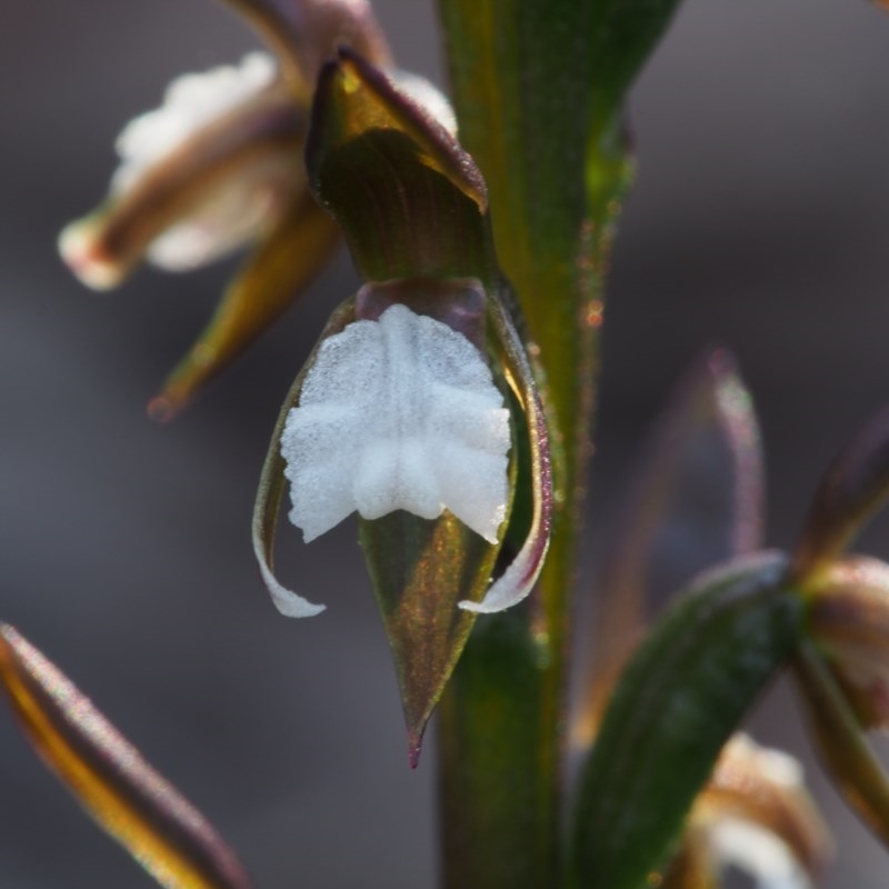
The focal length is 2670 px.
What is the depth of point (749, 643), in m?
0.06
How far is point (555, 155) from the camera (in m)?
0.06
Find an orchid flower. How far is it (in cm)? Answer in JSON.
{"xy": [409, 388], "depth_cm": 5.0}
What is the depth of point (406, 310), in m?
0.05
